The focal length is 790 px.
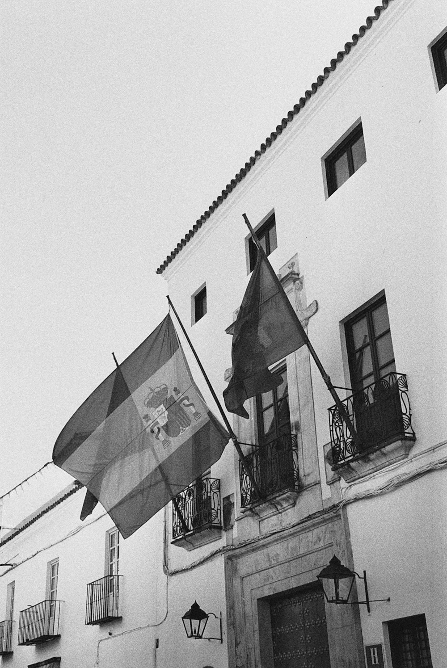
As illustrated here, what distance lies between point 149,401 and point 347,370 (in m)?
2.68

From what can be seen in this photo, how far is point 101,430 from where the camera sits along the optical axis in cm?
1020

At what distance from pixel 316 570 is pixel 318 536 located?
1.19 feet

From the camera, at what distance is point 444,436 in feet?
23.7

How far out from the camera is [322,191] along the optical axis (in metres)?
10.1

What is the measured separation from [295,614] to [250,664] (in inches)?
34.5

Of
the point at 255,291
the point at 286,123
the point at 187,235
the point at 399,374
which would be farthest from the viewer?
the point at 187,235

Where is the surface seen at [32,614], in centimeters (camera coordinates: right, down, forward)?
(-389, 572, 1605)

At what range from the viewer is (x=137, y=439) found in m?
9.98

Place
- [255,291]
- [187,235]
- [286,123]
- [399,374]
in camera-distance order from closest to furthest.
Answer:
[399,374] → [255,291] → [286,123] → [187,235]

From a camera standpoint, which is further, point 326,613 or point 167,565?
point 167,565

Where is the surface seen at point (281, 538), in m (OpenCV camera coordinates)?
(0.69, 2.41, 9.30)

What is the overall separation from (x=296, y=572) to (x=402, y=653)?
72.2 inches

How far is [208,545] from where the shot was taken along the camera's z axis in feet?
35.7

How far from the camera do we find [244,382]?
28.9ft

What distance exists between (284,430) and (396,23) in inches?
199

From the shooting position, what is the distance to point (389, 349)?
27.6 feet

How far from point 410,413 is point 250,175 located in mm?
5408

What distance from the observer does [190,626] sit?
10.2 meters

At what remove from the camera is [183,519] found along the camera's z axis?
11.1 metres

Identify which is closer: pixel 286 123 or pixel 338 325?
pixel 338 325

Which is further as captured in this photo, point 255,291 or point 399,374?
point 255,291

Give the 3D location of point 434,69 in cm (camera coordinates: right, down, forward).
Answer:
(230, -288, 859)
